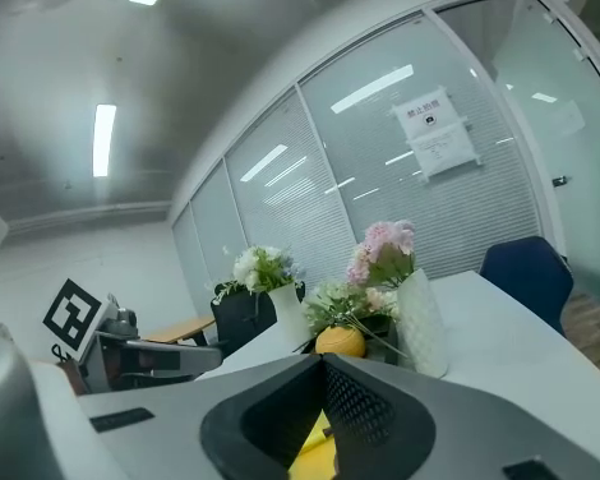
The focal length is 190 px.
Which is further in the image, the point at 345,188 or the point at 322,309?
the point at 345,188

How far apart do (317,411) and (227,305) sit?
1956 millimetres

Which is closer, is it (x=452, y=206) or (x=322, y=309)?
(x=322, y=309)

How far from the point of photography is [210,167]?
7.494 ft

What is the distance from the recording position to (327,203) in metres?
1.334

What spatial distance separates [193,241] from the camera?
2.906 meters

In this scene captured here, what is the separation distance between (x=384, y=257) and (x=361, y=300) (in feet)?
0.723

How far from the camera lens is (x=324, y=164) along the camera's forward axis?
1316mm

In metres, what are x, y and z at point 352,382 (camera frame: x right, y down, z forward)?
(0.022, 0.063, 0.069)

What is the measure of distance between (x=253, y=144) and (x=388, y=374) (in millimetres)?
2041

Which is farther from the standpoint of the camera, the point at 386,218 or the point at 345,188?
the point at 345,188

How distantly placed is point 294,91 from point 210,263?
2.290 m

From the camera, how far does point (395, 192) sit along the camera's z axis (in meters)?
1.042

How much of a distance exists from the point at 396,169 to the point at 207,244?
2455 mm

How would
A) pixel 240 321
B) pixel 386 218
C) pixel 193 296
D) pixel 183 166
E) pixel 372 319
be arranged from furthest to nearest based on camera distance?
pixel 193 296 > pixel 183 166 > pixel 240 321 > pixel 386 218 > pixel 372 319

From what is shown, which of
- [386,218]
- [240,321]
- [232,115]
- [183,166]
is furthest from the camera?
[183,166]

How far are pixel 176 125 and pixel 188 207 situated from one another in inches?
50.02

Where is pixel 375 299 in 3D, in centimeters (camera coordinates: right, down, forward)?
(18.9, 14.8, 44.2)

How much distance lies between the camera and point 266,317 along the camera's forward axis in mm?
1436

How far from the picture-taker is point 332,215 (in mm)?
1313

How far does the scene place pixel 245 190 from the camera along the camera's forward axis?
1911 mm

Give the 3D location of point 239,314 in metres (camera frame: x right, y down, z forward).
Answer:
(-0.587, 0.696, 1.724)

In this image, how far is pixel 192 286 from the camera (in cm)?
323.5
